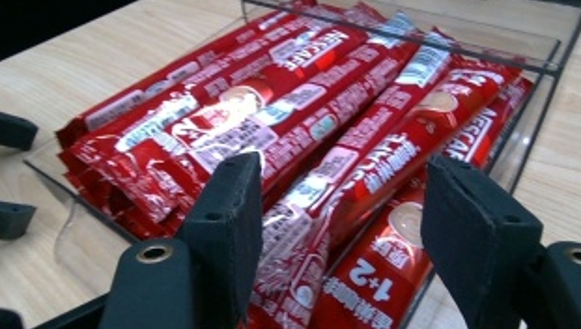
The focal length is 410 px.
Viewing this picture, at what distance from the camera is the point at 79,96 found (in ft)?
1.211

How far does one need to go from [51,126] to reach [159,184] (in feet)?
0.880

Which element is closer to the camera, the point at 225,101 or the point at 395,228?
the point at 395,228

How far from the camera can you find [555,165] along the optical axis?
0.254 metres

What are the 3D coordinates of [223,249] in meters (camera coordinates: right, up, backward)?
(-0.011, -0.015, -0.070)

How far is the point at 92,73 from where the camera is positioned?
395 millimetres

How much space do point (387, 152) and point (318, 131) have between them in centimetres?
2.8

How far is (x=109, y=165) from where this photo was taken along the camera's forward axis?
0.133 m

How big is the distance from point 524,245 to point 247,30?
170 mm

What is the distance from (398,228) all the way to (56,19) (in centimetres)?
84.6

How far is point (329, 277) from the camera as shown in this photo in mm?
113

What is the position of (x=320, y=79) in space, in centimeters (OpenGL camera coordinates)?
(1.1, 3.2, -15.3)

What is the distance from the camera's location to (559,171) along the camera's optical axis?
250 mm

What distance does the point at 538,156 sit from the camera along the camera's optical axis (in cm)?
26.1

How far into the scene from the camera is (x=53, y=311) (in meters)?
0.216

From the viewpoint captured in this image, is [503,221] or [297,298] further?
[297,298]

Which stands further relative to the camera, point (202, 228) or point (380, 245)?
point (380, 245)
